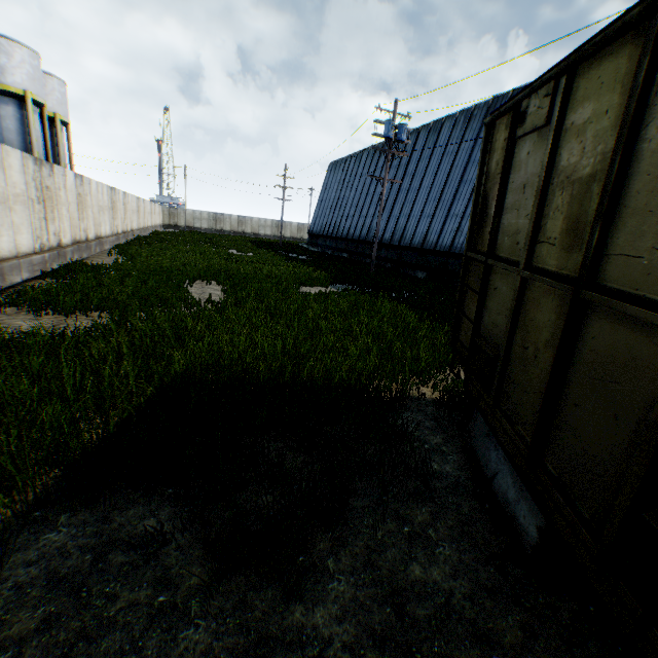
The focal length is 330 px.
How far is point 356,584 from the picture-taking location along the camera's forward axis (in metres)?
2.48

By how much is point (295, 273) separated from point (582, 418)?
15218mm

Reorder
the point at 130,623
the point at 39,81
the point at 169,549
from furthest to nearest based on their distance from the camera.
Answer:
1. the point at 39,81
2. the point at 169,549
3. the point at 130,623

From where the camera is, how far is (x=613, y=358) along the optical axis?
2025 mm

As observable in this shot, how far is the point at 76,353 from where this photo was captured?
491 cm

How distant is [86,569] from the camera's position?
2371 millimetres

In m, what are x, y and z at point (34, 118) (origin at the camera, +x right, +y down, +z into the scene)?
(-21.52, -15.36, 24.03)

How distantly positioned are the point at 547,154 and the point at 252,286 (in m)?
10.8

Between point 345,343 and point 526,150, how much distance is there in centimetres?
452

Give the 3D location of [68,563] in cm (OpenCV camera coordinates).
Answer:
(-189, 171, 239)

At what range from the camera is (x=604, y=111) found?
222cm

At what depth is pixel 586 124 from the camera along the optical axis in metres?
2.38

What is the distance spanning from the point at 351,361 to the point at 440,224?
1962cm

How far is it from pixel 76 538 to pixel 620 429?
390cm

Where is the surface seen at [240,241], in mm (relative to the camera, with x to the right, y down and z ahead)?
(-11269, -11138, 41688)

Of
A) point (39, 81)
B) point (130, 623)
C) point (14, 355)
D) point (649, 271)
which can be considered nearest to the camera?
point (649, 271)

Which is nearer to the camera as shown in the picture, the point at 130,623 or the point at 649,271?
the point at 649,271

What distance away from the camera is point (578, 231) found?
2.41 meters

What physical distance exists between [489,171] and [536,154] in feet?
3.69

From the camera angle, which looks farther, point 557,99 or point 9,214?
point 9,214

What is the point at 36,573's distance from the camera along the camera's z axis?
2.31 metres

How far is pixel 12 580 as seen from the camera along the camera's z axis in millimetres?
2250

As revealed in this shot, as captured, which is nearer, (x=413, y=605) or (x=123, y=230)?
(x=413, y=605)
